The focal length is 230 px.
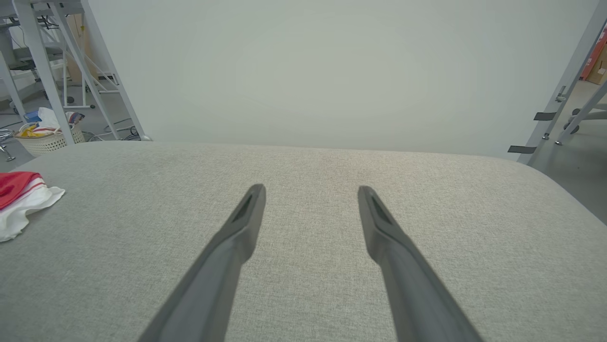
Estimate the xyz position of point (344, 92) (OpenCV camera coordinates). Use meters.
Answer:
(0.109, -0.196, 0.596)

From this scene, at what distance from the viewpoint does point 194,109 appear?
716mm

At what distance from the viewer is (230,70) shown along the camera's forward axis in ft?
2.035

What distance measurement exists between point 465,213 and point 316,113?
17.30 inches

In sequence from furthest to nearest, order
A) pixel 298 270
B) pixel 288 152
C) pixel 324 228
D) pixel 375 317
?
pixel 288 152
pixel 324 228
pixel 298 270
pixel 375 317

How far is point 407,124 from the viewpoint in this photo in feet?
2.008

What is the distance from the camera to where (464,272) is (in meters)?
0.230

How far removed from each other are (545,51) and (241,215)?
28.06 inches

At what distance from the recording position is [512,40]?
46.9 cm

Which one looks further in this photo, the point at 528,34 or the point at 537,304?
the point at 528,34

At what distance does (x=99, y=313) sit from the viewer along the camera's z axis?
0.685ft

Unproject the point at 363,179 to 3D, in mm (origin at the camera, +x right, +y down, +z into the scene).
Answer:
(94, 16, 361)

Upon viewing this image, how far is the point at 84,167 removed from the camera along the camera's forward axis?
42.0cm

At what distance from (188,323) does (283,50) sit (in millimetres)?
607

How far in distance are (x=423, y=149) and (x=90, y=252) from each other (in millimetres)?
715

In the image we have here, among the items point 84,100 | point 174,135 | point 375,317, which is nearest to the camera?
point 375,317

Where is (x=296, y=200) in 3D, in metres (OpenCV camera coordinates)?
(-0.008, 0.043, 0.320)

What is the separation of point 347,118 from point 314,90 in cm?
11.8

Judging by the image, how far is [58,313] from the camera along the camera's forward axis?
0.210 meters

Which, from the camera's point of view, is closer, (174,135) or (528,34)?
(528,34)

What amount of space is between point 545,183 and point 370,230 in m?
0.465

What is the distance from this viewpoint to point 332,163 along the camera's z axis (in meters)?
0.407

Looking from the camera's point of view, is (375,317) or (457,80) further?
(457,80)
